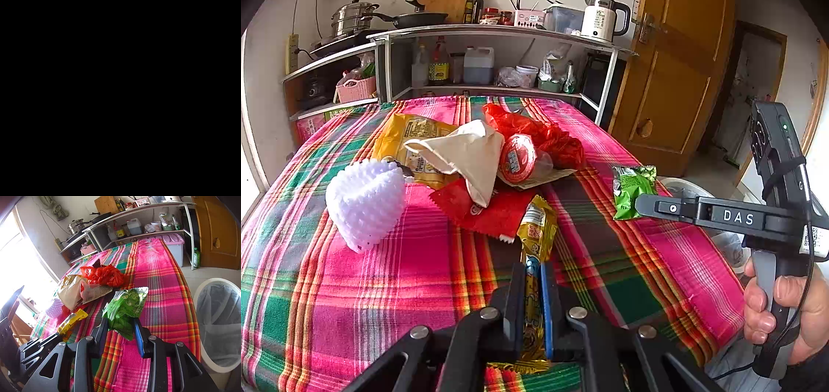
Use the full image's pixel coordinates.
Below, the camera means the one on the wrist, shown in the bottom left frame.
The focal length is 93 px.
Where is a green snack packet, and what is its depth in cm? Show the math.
Pixel: (128, 307)
Edge pixels: (108, 303), (140, 314)
Size in the image = sqrt((140 - 108)^2 + (314 - 303)^2) = 34 px
True size ≈ 4.6 cm
Distance = focal length * true size / size in the image = 93 * 4.6 / 34 = 12.6 cm
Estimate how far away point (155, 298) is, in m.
0.16
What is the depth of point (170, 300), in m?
0.14
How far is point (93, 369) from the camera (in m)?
0.11
